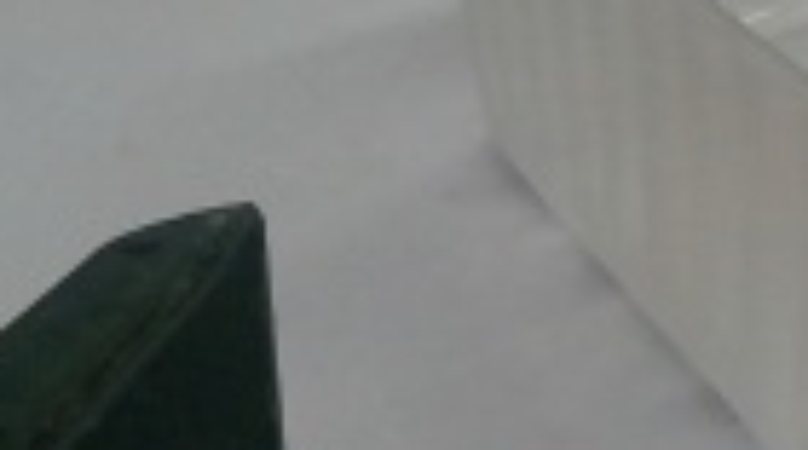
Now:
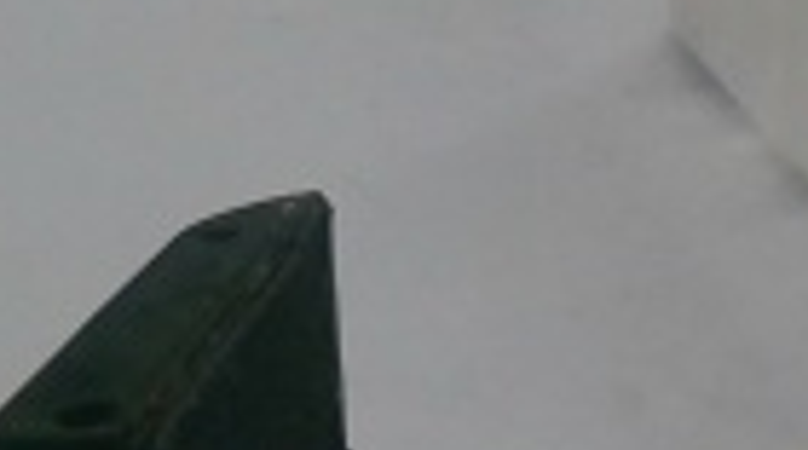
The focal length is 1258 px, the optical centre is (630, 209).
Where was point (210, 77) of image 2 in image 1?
[58, 207]
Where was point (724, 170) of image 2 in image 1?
[532, 266]
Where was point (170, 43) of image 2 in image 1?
[21, 177]
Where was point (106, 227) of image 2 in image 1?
out of view
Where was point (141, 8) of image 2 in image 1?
out of view
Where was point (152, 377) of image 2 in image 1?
on the gripper
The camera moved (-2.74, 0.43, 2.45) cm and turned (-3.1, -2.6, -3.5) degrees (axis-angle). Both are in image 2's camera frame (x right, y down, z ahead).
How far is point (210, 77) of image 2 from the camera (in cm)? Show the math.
In image 1: (58, 207)
Lens distortion: small
Without the rotation = (58, 207) rotated by (3.1, 2.6, 3.5) degrees = (128, 107)
Disparity in x = 128 − 210 = -82 px
Pixels from centre = 128 − 630 = -502 px
Depth = (focal length × move right − pixels from centre × move ahead) ÷ disparity = (1258 × (-2.74) − (-502) × 2.45) ÷ (-82) = (-3446.92 − (-1229.9)) ÷ (-82) = -2217.02 ÷ (-82) = 27.0 cm
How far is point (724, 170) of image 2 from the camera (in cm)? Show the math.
In image 1: (532, 266)
Lens distortion: small
Without the rotation = (532, 266) rotated by (3.1, 2.6, 3.5) degrees = (588, 194)
Disparity in x = 588 − 724 = -136 px
Pixels from centre = 588 − 630 = -42 px
Depth = (focal length × move right − pixels from centre × move ahead) ÷ disparity = (1258 × (-2.74) − (-42) × 2.45) ÷ (-136) = (-3446.92 − (-102.9)) ÷ (-136) = -3344.02 ÷ (-136) = 24.6 cm
